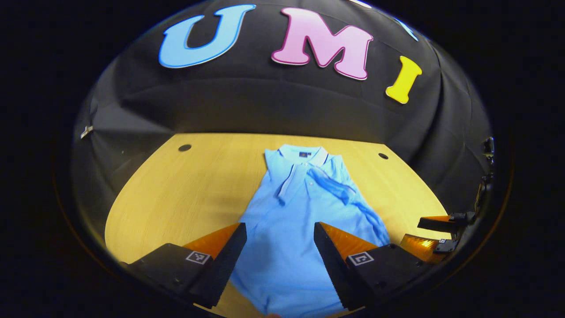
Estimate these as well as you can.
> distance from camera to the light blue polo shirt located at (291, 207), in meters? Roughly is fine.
Approximately 0.27 meters.
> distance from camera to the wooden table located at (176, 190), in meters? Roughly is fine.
Approximately 0.26 meters.
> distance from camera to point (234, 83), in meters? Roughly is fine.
Approximately 0.36 meters.
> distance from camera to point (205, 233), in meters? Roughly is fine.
Approximately 0.20 meters.
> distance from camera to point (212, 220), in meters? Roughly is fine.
Approximately 0.23 meters.
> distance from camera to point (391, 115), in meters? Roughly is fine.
Approximately 0.50 meters.
